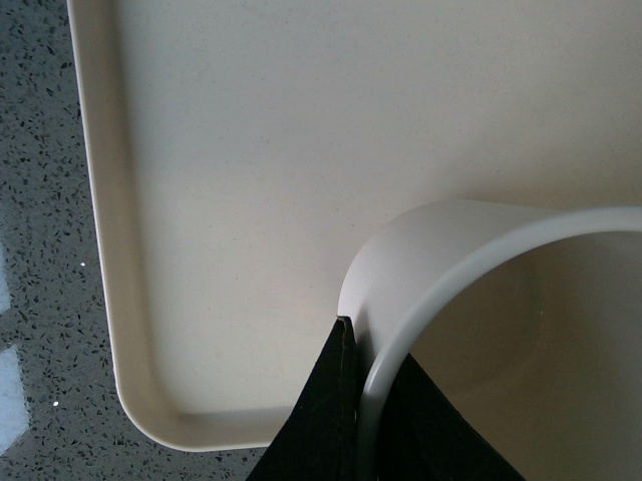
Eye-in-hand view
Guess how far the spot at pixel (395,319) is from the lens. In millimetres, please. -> 72 mm, roughly.
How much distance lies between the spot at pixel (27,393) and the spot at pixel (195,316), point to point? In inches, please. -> 3.3 in
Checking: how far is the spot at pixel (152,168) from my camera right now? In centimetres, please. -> I'd estimate 17.0 cm.
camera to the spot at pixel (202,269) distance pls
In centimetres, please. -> Somewhere near 17.6 cm.
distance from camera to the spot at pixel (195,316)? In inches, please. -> 7.0 in.
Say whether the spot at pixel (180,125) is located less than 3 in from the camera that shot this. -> no
